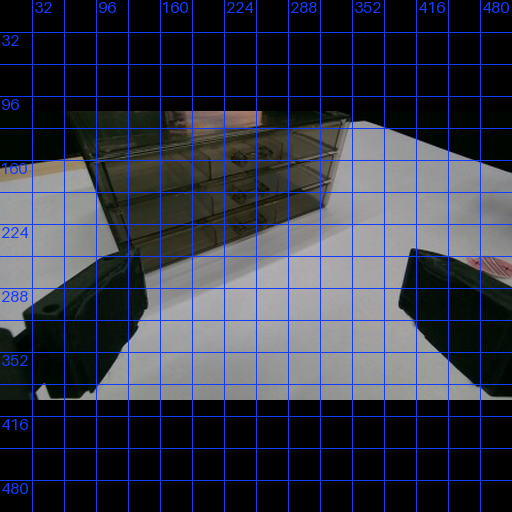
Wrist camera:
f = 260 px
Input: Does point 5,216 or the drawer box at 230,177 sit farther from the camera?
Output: point 5,216
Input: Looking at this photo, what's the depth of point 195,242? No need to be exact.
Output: around 9 inches
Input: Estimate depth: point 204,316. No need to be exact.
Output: around 8 inches
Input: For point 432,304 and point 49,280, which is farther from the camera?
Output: point 49,280
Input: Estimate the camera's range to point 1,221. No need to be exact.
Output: around 11 inches
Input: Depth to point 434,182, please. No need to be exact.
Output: around 16 inches
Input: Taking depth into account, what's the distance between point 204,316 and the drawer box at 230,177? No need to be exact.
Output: around 4 inches
